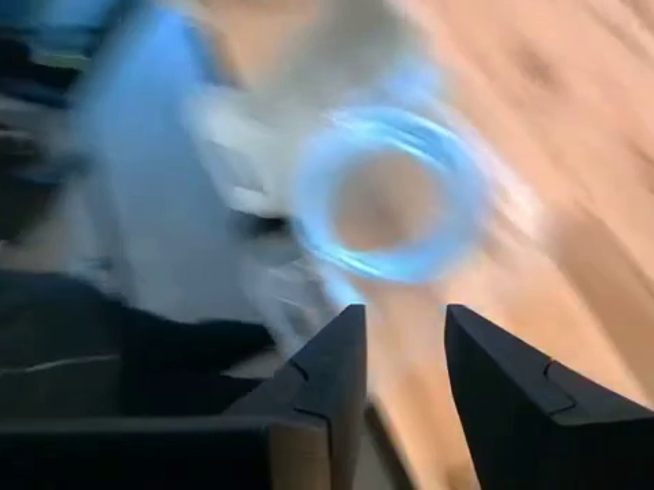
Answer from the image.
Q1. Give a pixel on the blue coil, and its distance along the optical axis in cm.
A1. x=388, y=198, 37.7cm

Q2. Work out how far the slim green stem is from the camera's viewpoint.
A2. There isn't a slim green stem in this view.

